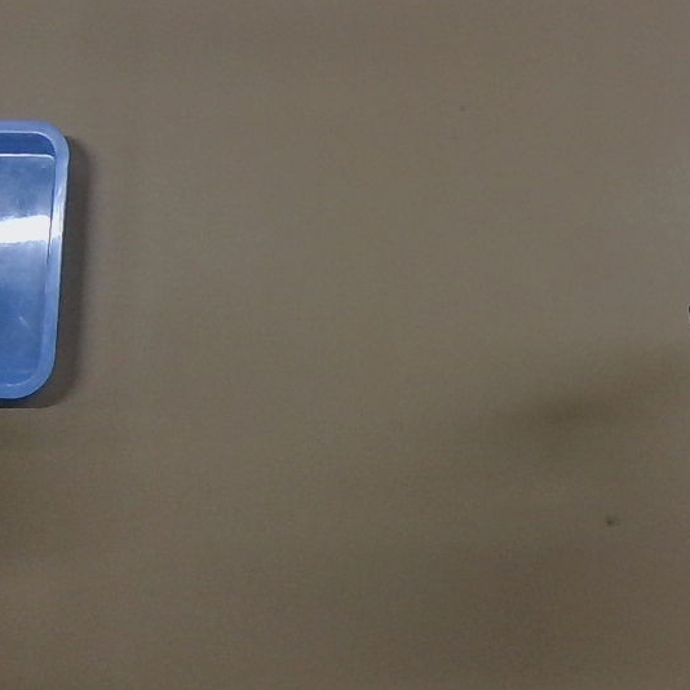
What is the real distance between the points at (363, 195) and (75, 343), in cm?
31.4
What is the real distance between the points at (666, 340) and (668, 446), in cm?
10.3
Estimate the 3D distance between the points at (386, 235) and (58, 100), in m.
0.360
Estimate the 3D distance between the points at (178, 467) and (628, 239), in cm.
49.4
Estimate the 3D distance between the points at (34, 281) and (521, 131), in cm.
50.3
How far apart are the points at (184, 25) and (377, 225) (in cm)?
29.4
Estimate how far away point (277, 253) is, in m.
0.883
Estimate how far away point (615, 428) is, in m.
0.859
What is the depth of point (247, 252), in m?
0.886
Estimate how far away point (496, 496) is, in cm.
85.4
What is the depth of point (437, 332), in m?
0.875
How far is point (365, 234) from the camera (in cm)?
88.8
